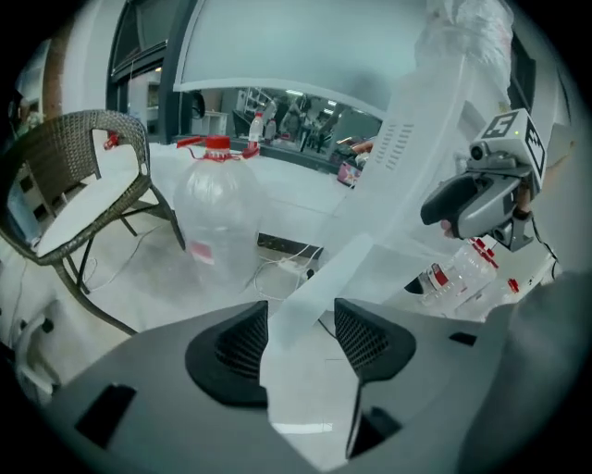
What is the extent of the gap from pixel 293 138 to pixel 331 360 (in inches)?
48.89

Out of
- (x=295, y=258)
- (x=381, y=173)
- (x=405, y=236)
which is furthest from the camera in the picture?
(x=295, y=258)

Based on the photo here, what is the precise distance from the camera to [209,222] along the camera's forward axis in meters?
0.318

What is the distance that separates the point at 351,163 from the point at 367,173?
0.660ft

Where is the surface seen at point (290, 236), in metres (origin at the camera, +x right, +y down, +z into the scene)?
(-0.028, 0.008, 0.652)

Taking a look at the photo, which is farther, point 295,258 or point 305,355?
point 295,258

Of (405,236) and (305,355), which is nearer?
(405,236)

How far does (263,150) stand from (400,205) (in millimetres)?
709

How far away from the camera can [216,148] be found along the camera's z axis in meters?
0.274

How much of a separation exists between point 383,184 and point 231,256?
0.471 metres

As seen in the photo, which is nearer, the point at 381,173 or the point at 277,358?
the point at 381,173

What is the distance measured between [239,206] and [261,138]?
0.485 metres

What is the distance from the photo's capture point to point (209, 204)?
0.299 m

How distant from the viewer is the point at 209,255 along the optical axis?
0.377 metres

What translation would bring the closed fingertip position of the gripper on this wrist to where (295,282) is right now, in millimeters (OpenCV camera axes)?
(-14, 163, 497)

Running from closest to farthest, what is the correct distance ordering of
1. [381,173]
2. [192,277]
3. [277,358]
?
[381,173], [277,358], [192,277]

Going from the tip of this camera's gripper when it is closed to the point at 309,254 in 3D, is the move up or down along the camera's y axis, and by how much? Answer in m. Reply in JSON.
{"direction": "down", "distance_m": 0.046}

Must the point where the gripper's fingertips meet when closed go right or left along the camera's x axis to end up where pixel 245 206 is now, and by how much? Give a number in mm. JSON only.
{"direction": "left", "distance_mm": 147}

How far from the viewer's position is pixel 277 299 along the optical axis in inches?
21.04

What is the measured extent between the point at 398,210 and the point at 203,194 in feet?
1.404

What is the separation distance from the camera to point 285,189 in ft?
1.759

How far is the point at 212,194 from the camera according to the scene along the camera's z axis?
29.6 cm

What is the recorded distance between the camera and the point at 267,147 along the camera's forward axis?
670 millimetres

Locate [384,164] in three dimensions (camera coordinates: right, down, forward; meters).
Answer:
(0.224, -0.181, 0.302)

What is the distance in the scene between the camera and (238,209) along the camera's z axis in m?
0.341

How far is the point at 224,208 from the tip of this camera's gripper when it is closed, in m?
0.304

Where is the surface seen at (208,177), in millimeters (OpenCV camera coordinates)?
(-208, -136, 284)
